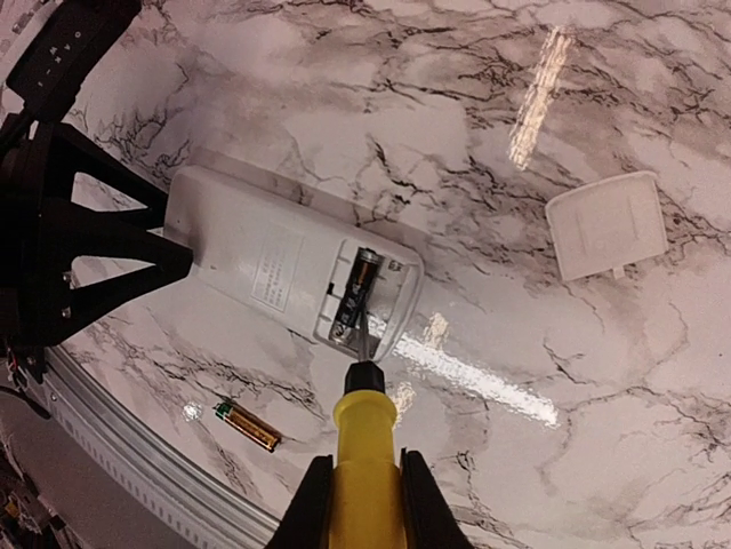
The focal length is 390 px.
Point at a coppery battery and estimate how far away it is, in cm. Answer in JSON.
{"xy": [367, 263], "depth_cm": 15.6}
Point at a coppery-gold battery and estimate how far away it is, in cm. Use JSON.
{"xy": [240, 418], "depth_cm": 21.8}
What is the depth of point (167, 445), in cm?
26.4
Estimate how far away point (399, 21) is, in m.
0.144
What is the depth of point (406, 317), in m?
0.164
